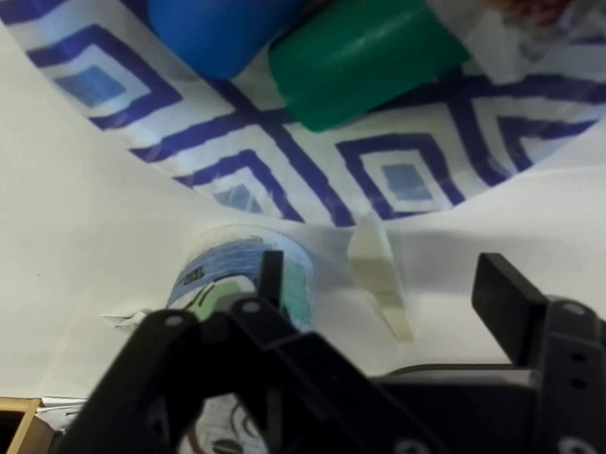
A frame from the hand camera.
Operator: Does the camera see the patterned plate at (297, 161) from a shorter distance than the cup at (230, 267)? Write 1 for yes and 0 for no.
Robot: 1
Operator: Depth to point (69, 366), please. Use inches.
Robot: About 12.5 in.
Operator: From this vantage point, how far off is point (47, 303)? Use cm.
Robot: Looks like 25.7 cm.
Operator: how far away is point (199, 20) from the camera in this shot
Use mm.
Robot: Estimated at 107 mm.
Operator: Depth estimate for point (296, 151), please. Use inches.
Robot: The depth is 5.5 in.
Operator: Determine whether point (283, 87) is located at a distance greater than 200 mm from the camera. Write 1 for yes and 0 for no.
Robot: 0
